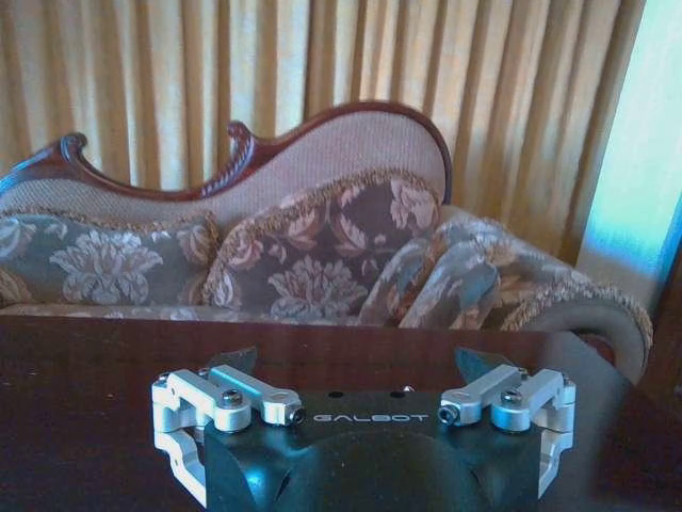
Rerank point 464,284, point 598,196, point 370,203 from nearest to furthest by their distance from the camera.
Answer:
point 464,284, point 370,203, point 598,196

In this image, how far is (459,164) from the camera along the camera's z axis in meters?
2.16

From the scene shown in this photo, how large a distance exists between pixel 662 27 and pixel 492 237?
112.7 cm

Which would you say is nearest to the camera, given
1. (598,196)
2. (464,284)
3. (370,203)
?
(464,284)

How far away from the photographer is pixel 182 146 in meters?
1.97

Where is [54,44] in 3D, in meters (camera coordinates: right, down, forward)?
(-1.221, -0.930, 1.792)

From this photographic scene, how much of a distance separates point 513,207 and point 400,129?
105.2 cm

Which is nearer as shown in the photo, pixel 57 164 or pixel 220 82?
pixel 57 164

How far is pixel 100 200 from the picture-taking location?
56.92 inches

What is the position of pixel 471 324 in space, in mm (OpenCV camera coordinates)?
(260, 127, 802)

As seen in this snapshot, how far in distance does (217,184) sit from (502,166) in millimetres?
1477

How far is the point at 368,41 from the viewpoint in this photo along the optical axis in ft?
6.38

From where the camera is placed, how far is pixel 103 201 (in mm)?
1446

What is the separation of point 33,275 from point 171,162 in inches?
36.21

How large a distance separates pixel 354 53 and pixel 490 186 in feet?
3.19

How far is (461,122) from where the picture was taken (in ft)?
6.87

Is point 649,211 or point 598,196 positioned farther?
point 598,196

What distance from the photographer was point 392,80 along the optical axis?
2008 mm

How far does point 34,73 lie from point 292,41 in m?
1.14

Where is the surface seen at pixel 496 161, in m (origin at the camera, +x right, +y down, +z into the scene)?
(0.836, -0.509, 2.180)

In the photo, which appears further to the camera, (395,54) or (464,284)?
(395,54)

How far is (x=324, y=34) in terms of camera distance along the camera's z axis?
190.4 cm

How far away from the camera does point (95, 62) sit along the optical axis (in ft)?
5.99
